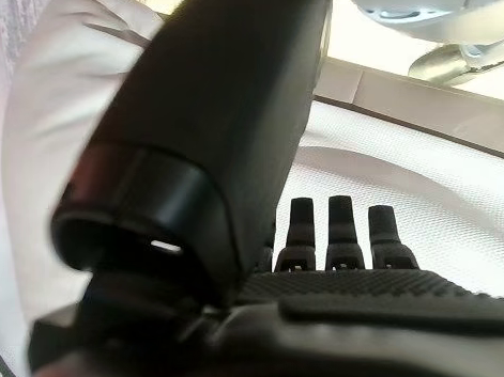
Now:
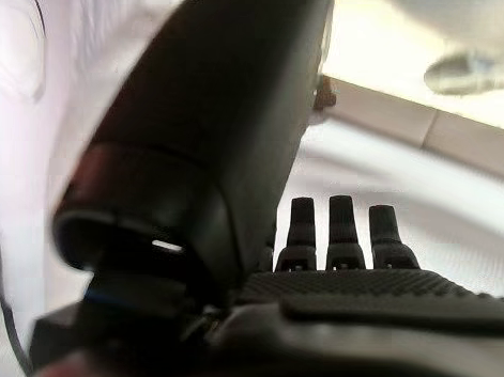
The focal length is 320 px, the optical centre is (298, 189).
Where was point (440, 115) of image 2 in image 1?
[365, 73]
